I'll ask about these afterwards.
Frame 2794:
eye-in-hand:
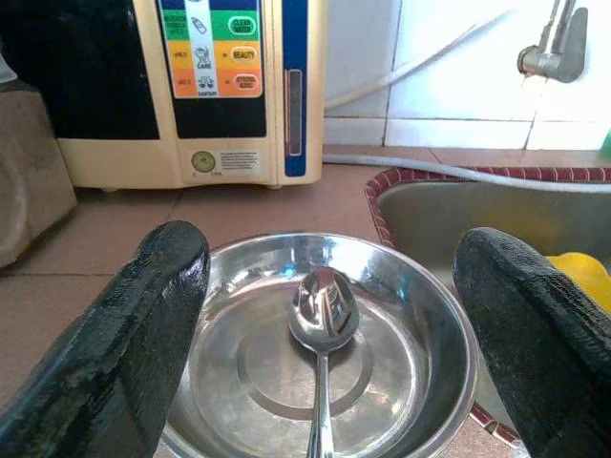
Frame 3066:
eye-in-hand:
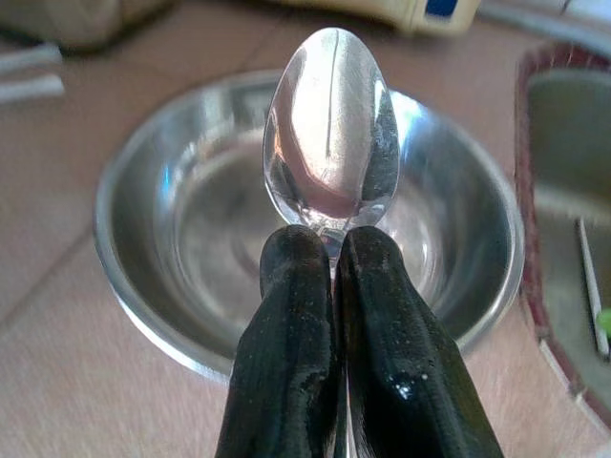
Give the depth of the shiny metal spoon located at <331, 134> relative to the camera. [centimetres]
12.1 cm.

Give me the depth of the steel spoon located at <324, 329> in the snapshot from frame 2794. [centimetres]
21.4 cm.

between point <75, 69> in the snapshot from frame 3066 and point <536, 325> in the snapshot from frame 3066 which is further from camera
Point <75, 69> in the snapshot from frame 3066.

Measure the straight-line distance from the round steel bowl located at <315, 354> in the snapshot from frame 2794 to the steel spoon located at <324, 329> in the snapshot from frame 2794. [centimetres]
1.4 cm.

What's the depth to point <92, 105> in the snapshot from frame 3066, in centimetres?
22.3 cm.

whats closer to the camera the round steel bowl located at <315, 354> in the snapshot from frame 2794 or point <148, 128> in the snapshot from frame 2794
The round steel bowl located at <315, 354> in the snapshot from frame 2794.

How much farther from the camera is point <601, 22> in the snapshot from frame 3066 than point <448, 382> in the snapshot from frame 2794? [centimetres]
17.4 cm.

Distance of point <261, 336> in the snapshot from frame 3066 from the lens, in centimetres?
6.2 cm.

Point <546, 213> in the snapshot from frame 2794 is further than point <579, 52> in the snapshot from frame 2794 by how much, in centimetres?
6.6 cm.

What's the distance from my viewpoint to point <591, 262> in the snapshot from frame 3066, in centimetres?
38.4 cm.

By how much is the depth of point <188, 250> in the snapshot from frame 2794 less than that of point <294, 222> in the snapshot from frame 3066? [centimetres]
4.5 cm.

